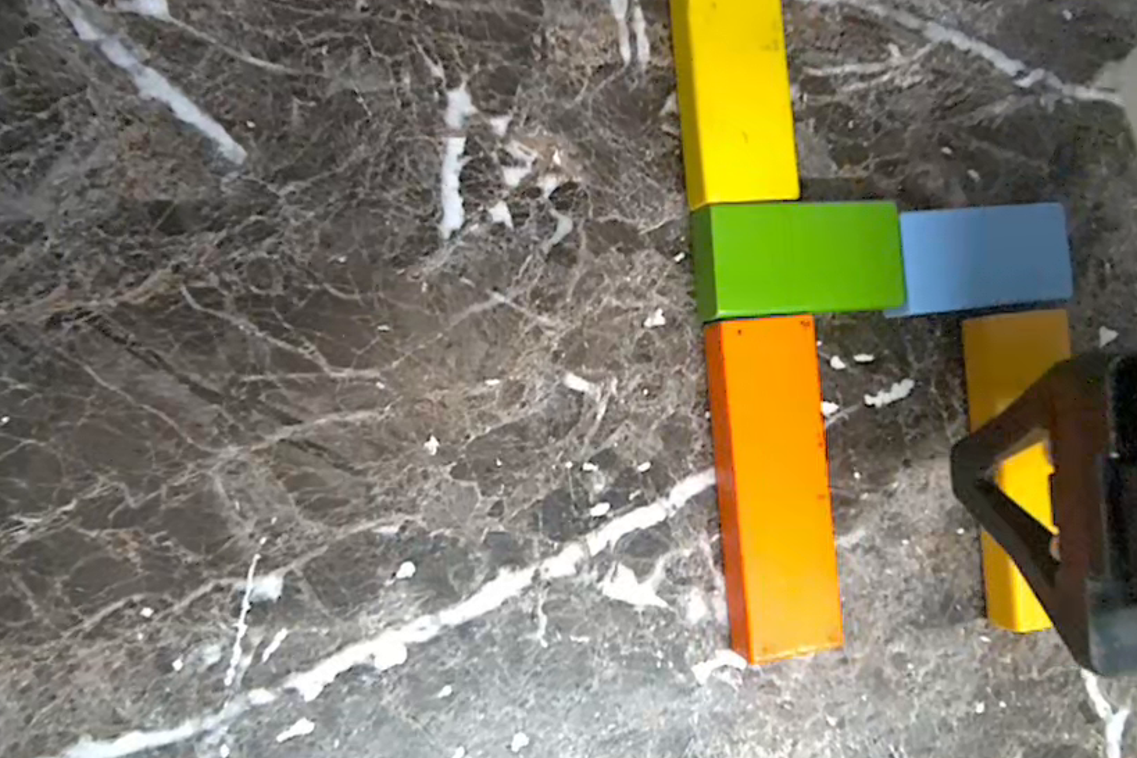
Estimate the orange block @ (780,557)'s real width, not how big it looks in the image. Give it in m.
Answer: 0.032 meters
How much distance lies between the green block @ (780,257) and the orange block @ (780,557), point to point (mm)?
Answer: 79 millimeters
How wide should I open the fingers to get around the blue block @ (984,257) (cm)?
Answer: 2.9 centimeters
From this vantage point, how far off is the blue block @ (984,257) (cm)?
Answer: 28.5 centimeters
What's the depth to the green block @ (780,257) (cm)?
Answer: 26.4 centimeters
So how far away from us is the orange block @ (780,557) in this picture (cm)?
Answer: 26.1 centimeters
